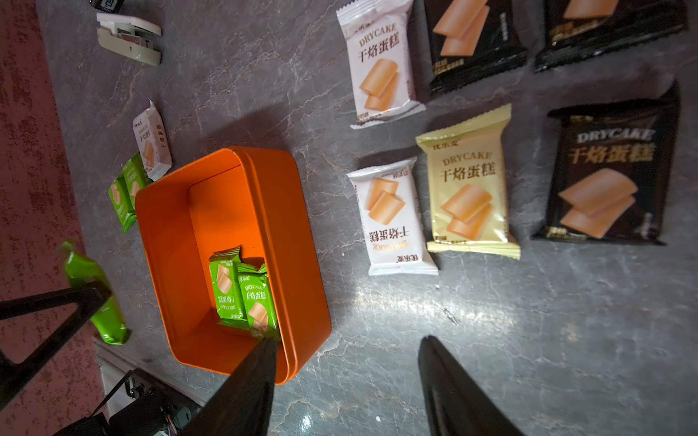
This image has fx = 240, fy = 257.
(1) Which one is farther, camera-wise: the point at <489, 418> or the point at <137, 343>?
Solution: The point at <137, 343>
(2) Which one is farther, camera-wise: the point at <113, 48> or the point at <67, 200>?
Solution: The point at <67, 200>
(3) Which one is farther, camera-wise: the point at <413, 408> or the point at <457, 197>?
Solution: The point at <413, 408>
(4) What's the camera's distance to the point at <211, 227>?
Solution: 30.7 centimetres
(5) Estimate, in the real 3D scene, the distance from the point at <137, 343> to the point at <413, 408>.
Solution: 52.9 centimetres
